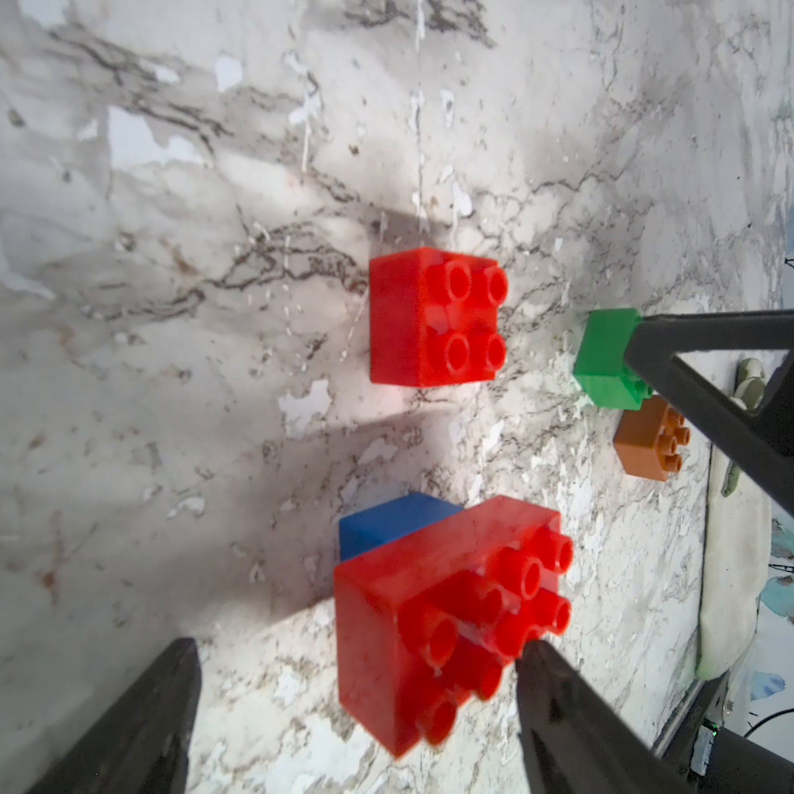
(1) From the gripper's fingertips, which is farther away: the square red brick at (431, 316) or the blue brick at (394, 525)?
[A] the blue brick [B] the square red brick
Solution: [B] the square red brick
(2) The long red brick at (448, 617) right of hand?
[A] No [B] Yes
Solution: [B] Yes
(3) In the photo, which way is away from the long red brick at (448, 617) for the gripper, vertically speaking?
[A] up [B] down
Solution: [B] down
